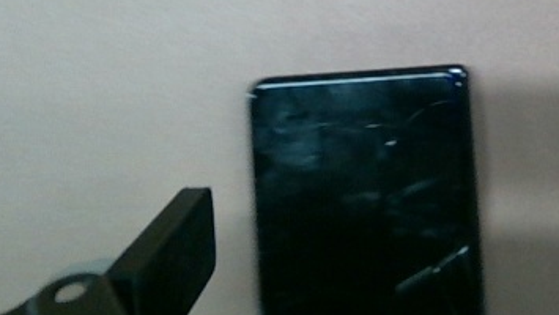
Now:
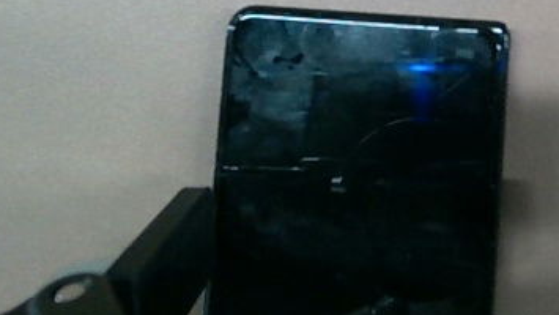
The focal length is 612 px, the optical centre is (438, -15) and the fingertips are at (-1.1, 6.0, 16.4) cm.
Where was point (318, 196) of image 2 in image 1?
[335, 221]
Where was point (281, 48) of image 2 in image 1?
[290, 108]
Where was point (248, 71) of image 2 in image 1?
[268, 130]
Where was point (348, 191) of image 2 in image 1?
[356, 214]
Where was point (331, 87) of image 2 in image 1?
[333, 133]
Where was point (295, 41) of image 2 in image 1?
[300, 102]
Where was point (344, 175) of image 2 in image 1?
[351, 201]
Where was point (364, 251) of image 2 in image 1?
[376, 257]
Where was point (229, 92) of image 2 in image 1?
[256, 148]
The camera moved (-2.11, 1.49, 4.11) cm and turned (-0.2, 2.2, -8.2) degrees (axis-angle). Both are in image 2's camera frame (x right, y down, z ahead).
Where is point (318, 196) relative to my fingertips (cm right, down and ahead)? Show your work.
Match in image 1: (335, 221)
Lens distortion: small
With the camera's turn undone = (335, 221) rotated by (0.2, -2.2, 8.2) degrees = (278, 202)
Parallax in x = 278 - 318 = -40 px
Pixels from centre = 278 - 438 = -160 px
Depth = (focal length * move right - pixels from centre * move ahead) / parallax = (612 * (-2.11) - (-160) * 4.11) / (-40) = (-1291.32 - (-657.6)) / (-40) = -633.72 / (-40) = 15.8 cm
Right of the camera = (x - centre x) * depth / focal length = (318 - 438) * 15.8 / 612 = -3.1 cm
Down from the camera = (y - centre y) * depth / focal length = (196 - (-15)) * 15.8 / 612 = 5.4 cm
Offset = (right, down, depth) - fingertips = (-3.1, 5.4, 15.8) - (-1.1, 6.0, 16.4) = (-2.0, -0.6, -0.6) cm
Between the fingers? maybe
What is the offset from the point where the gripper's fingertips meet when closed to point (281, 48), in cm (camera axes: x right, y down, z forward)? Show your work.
Match in image 1: (290, 108)
Lens distortion: small
With the camera's turn undone = (290, 108) rotated by (0.2, -2.2, 8.2) degrees = (249, 83)
Parallax in y = 83 - 48 = 35 px
Pixels from centre = 83 - (-15) = 98 px
Depth = (focal length * move down - pixels from centre * move ahead) / parallax = (612 * 1.49 - 98 * 4.11) / 35 = (911.88 - 402.78) / 35 = 509.1 / 35 = 14.5 cm
Right of the camera = (x - centre x) * depth / focal length = (281 - 438) * 14.5 / 612 = -3.7 cm
Down from the camera = (y - centre y) * depth / focal length = (48 - (-15)) * 14.5 / 612 = 1.5 cm
Offset = (right, down, depth) - fingertips = (-3.7, 1.5, 14.5) - (-1.1, 6.0, 16.4) = (-2.6, -4.5, -1.9) cm
Between the fingers? no
